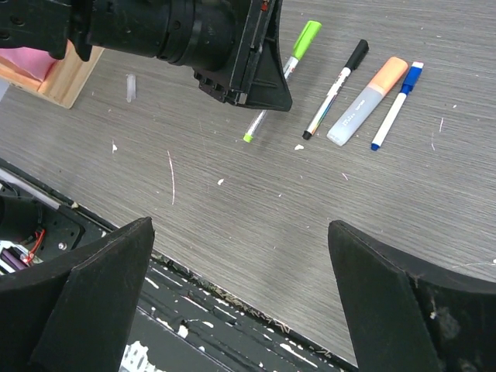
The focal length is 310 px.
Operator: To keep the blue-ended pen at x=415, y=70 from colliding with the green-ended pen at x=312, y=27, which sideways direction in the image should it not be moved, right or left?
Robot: left
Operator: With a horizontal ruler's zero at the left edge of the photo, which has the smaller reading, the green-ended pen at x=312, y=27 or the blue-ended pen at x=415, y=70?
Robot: the green-ended pen
